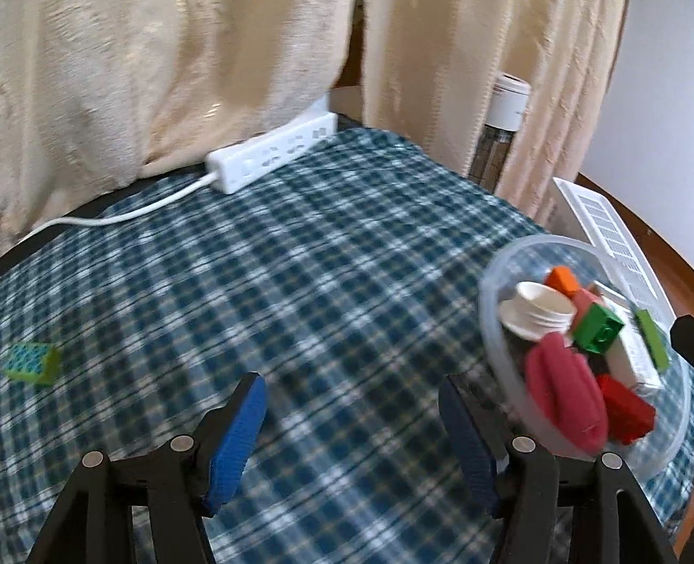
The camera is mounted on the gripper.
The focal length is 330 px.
(1) Depth ordering question: the surface at x=317, y=468 in front of the surface at x=318, y=345 relative to the camera? True or false?
Solution: true
(2) Which of the surface at x=153, y=59 and the surface at x=408, y=475 is at the front, depth-wise?
Solution: surface at x=408, y=475
(3) What's the depth of the surface at x=257, y=222 in this frame? I need it in cm. Digits only.
Solution: 29.7
(4) I'm trying to figure out if the surface at x=425, y=124 or the surface at x=465, y=201 is closer to the camera. Which?
Solution: surface at x=465, y=201
(5) How far apart, point to point, are the surface at x=318, y=345 and the surface at x=425, y=124? I need it in cm. Digits only.
Solution: 44.6
